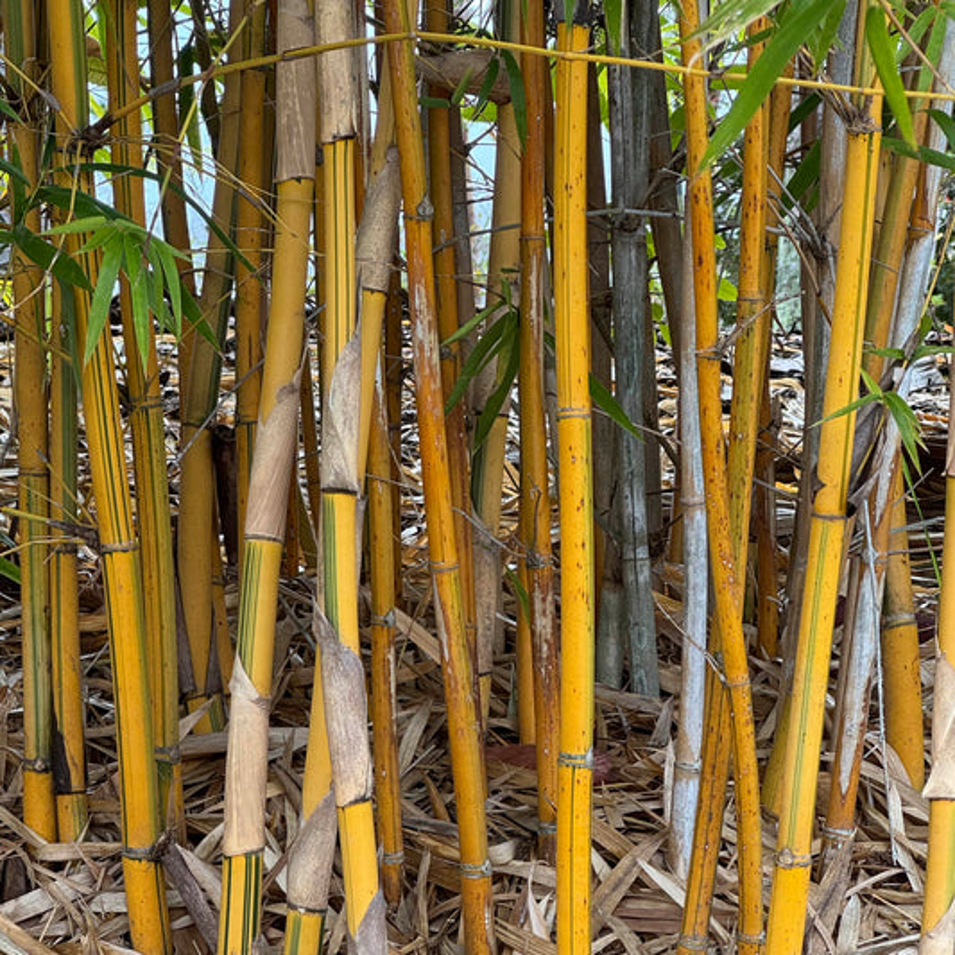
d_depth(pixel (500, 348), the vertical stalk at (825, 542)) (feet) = 1.6
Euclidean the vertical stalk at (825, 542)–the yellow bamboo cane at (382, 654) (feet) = 2.7
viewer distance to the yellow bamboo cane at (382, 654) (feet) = 9.2
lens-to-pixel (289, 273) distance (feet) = 7.8
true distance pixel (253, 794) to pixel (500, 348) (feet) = 2.7
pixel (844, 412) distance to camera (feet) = 7.4
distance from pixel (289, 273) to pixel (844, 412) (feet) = 2.5
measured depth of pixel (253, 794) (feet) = 7.9
